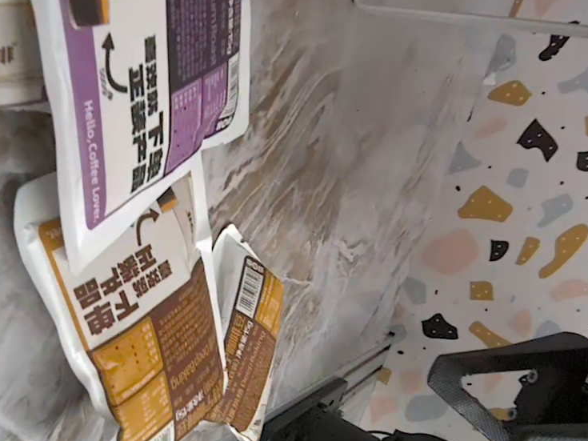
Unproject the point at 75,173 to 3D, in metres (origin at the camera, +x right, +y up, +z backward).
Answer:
(-0.060, 0.013, -0.143)

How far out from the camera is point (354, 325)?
57.1 centimetres

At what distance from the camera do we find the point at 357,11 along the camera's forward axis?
32.8cm

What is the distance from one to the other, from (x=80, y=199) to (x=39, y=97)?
0.028m

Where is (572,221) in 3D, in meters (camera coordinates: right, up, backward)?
(0.298, -0.009, -0.733)

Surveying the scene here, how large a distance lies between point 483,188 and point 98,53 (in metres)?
0.673

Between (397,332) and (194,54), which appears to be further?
(397,332)

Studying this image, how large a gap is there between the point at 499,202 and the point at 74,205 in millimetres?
675

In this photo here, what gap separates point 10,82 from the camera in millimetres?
125

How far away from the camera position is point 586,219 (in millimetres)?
729

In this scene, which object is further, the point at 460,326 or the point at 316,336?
the point at 460,326

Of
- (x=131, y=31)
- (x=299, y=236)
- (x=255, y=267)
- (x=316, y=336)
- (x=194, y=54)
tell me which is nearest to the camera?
(x=131, y=31)

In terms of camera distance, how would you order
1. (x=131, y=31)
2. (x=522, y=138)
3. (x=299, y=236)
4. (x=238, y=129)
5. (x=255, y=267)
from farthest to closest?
(x=522, y=138)
(x=299, y=236)
(x=255, y=267)
(x=238, y=129)
(x=131, y=31)

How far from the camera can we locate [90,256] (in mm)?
158

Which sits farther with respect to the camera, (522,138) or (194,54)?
(522,138)

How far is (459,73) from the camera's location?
1.922 feet

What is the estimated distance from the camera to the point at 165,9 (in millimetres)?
163

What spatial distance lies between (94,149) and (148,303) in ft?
0.188

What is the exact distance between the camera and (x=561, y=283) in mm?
734

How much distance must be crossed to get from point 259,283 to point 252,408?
6.4cm

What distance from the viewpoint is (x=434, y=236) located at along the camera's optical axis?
773 mm

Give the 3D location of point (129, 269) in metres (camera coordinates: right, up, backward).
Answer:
(-0.055, -0.015, -0.174)

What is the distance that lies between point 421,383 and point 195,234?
2.075 feet
